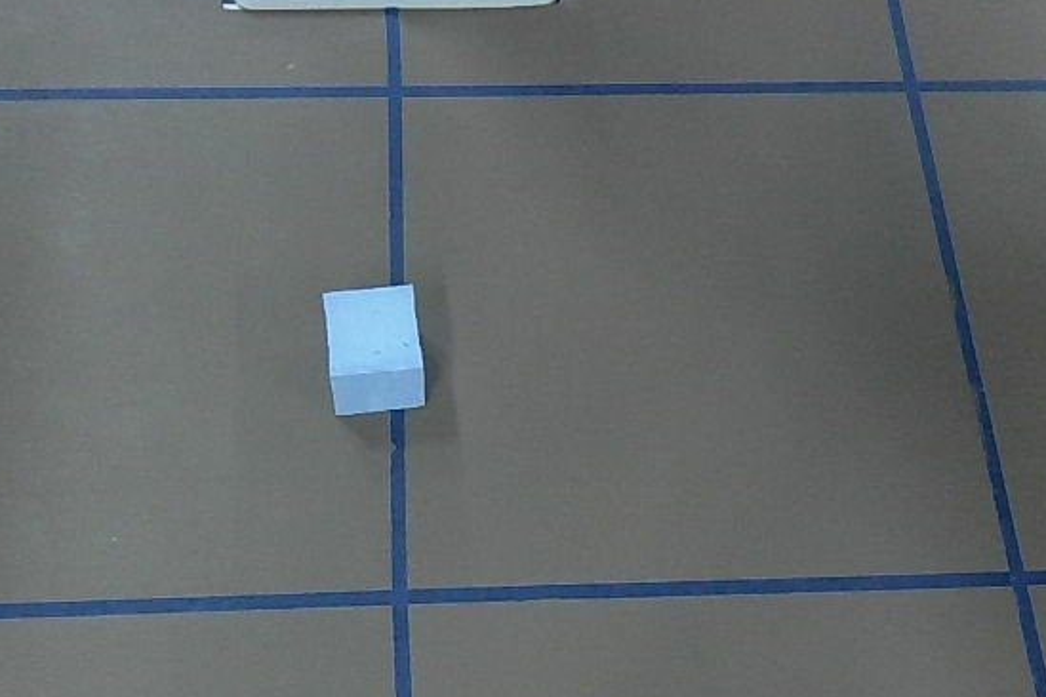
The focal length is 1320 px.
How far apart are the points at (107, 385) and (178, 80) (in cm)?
25.7
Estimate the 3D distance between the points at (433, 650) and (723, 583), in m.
0.191
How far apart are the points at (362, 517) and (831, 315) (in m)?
0.362
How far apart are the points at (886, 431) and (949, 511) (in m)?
0.067
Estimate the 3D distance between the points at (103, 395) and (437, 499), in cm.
23.6
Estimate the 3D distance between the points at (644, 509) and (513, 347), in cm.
14.6
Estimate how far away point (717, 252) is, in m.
0.955
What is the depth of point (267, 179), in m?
0.962
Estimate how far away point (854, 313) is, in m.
0.935
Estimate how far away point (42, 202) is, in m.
0.940
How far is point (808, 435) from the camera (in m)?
0.890
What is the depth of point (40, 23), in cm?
101.0
